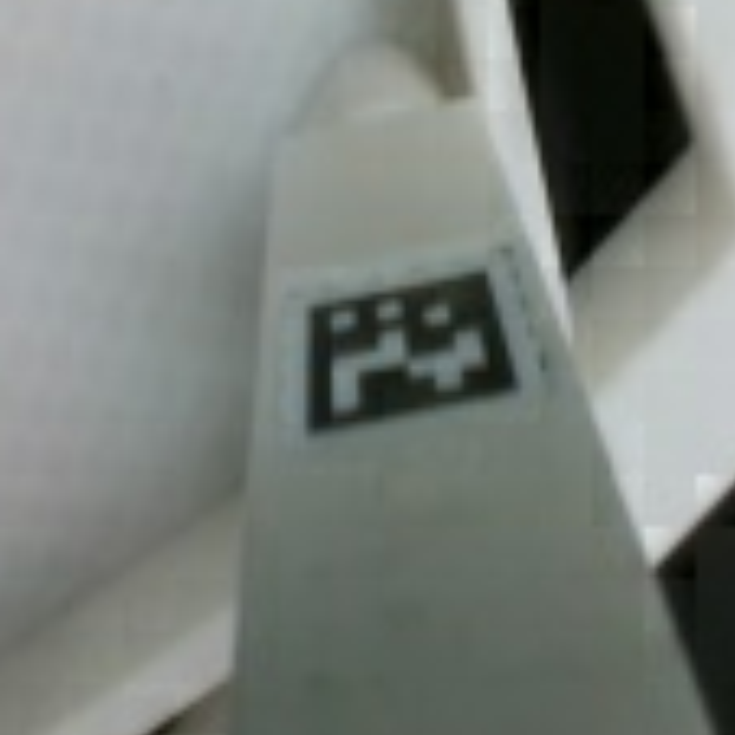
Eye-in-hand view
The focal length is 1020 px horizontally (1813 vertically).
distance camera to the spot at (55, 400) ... 19 cm
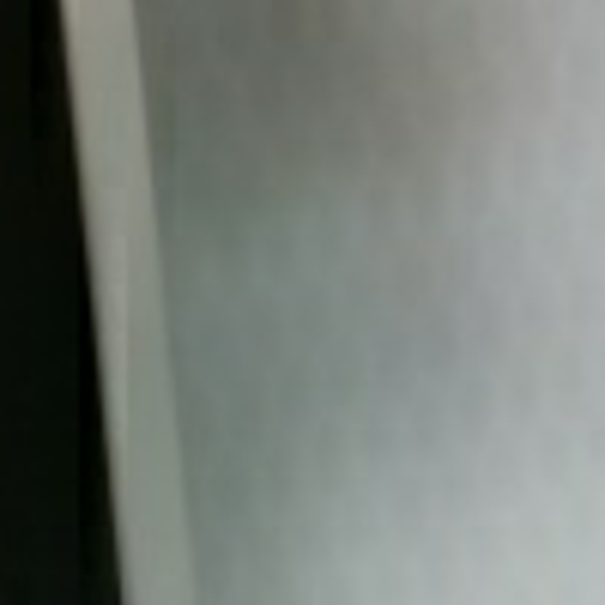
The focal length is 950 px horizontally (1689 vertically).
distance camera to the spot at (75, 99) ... 12 cm
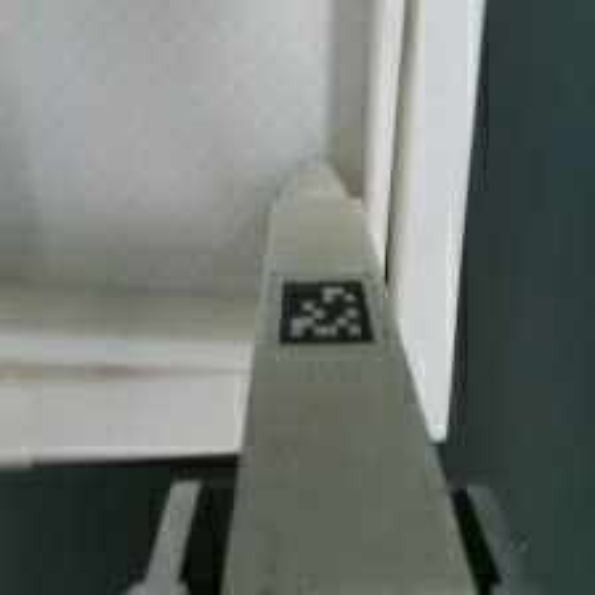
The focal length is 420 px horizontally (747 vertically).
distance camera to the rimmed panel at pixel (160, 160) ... 17 cm
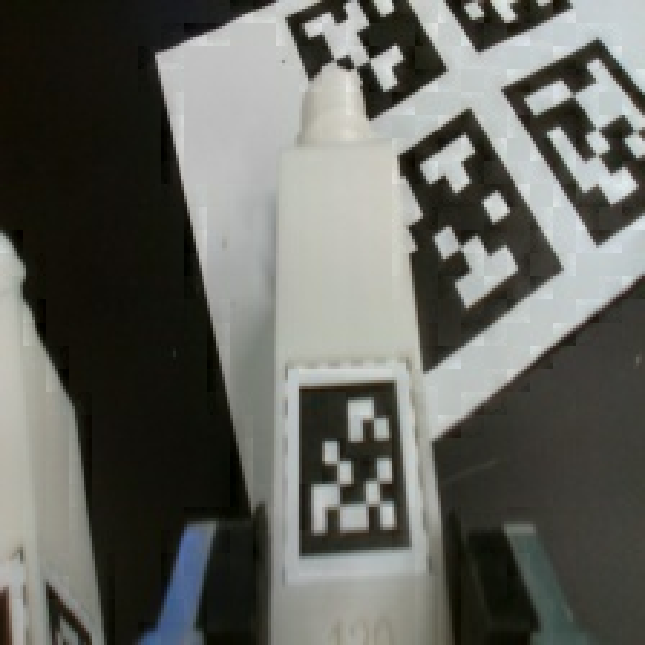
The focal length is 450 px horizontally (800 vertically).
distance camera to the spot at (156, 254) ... 15 cm
